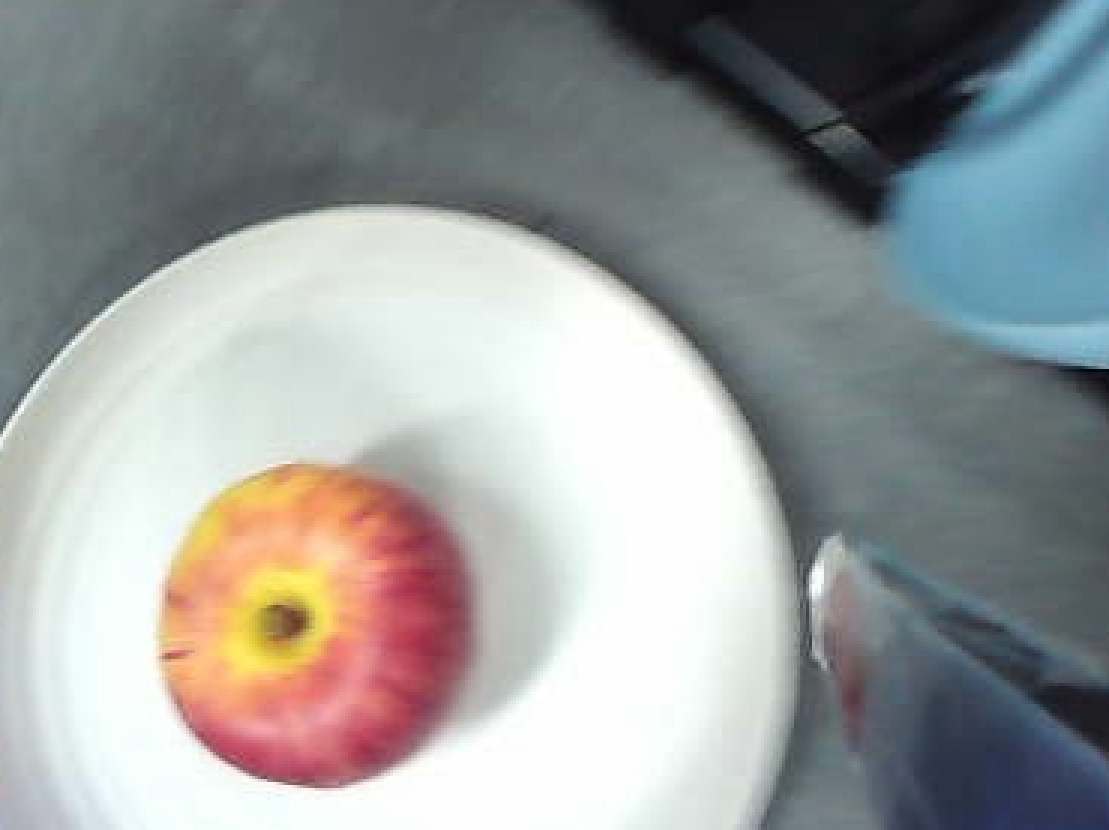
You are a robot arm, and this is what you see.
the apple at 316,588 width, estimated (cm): 6.5
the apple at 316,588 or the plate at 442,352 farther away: plate
